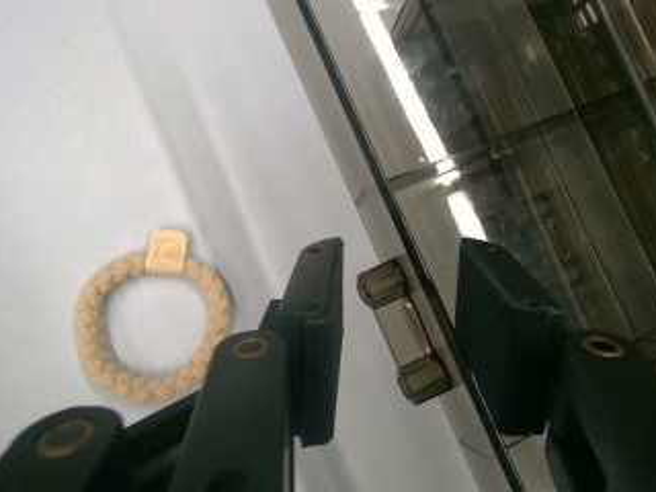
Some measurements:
How far is the spot at pixel 218,208 from me, looking through this camera? (in mm)

about 189 millimeters

What's the camera's distance to the spot at pixel 308,419? (in mm)

about 74 millimeters

What's the depth of the spot at pixel 474,152 in this frame? (in mm)

about 109 millimeters

Tell me the distance from the viewpoint to the spot at pixel 107,306. (in mm)

about 175 millimeters

Tell me the distance between the camera and the spot at pixel 343,454. (in mm)

about 179 millimeters

